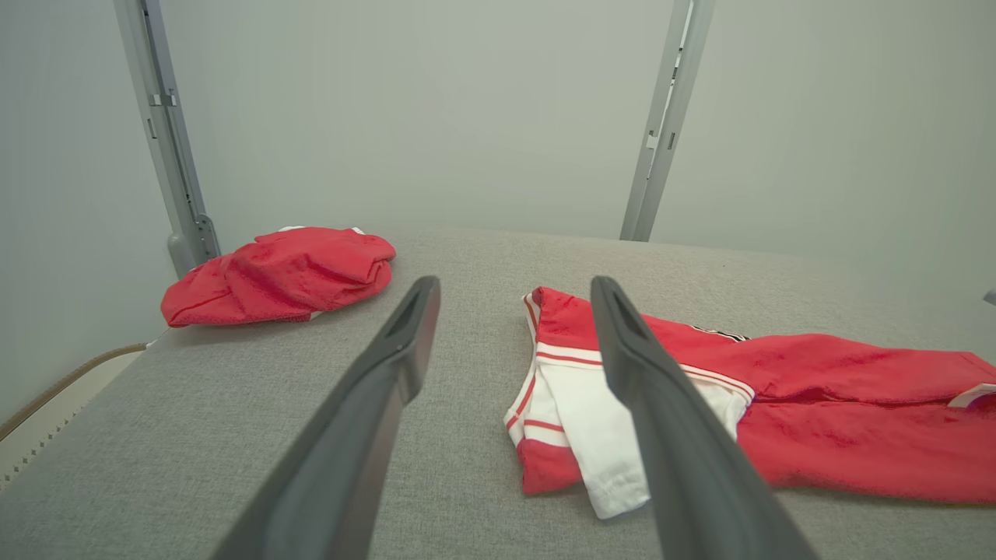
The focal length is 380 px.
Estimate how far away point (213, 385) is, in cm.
27.3
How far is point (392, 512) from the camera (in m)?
0.21
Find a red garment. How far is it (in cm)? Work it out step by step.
Location: (309, 269)
Endpoints: (179, 280), (390, 269)
Span in the image = sqrt((390 - 179)^2 + (280 - 269)^2) = 211 px
True span ≈ 18.6 cm
Distance from the camera = focal length * true span / span in the image = 380 * 18.6 / 211 = 33.5 cm
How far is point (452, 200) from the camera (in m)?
0.86
